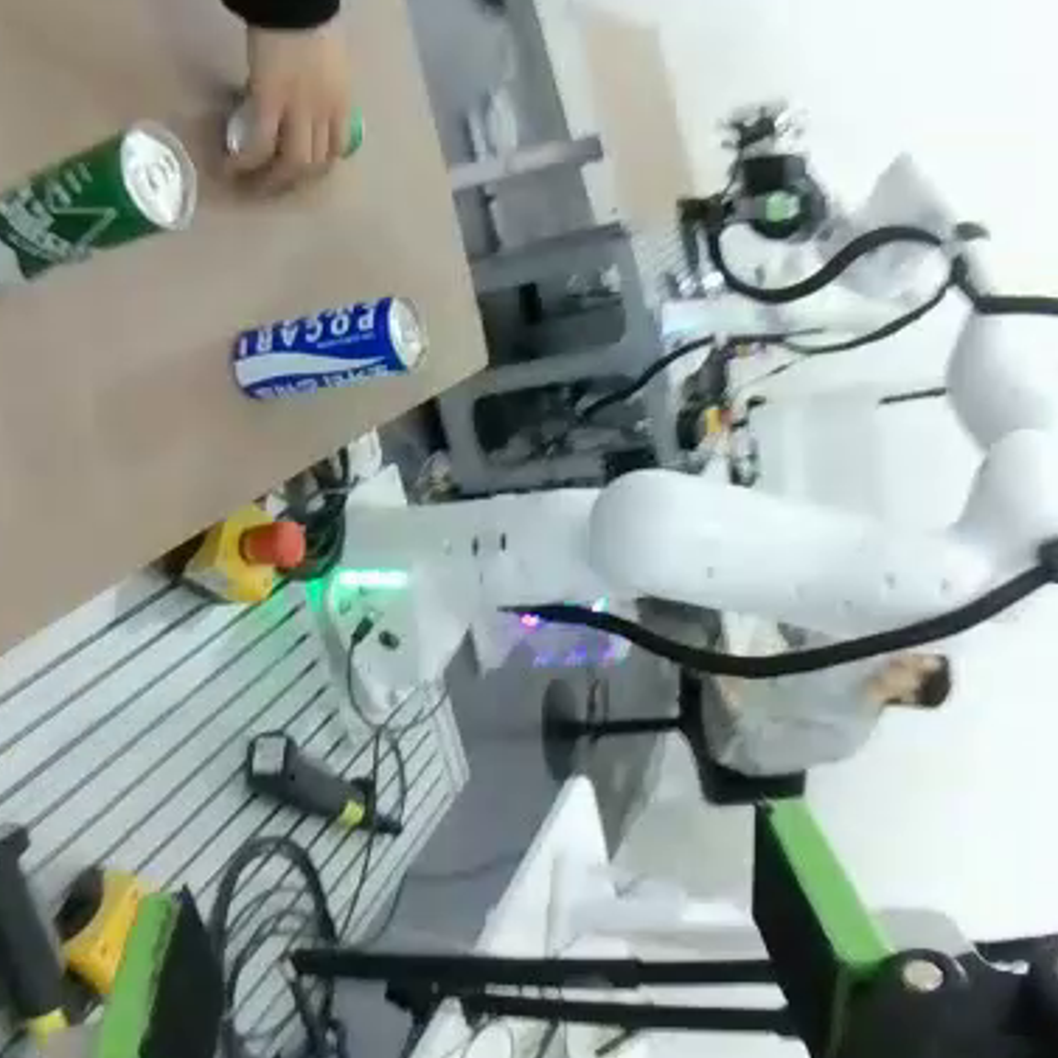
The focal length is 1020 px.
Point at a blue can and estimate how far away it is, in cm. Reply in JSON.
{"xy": [326, 346], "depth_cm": 67.2}
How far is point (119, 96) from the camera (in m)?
0.61
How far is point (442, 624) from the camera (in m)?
1.02
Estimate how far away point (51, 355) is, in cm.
55.5
